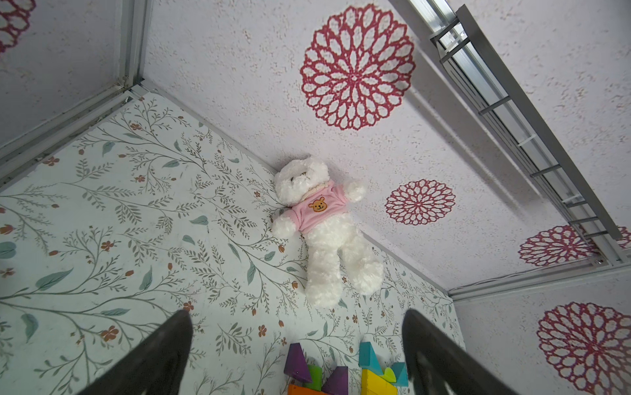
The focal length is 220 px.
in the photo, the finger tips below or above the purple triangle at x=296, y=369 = above
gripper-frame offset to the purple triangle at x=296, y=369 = 0.2 inches to the left, 11.6 inches down and 5.2 inches forward
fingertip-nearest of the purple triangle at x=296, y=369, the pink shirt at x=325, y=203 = purple triangle
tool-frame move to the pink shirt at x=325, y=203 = 2.1 inches to the right, 5.6 inches down and 14.1 inches forward
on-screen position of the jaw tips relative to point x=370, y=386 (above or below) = above
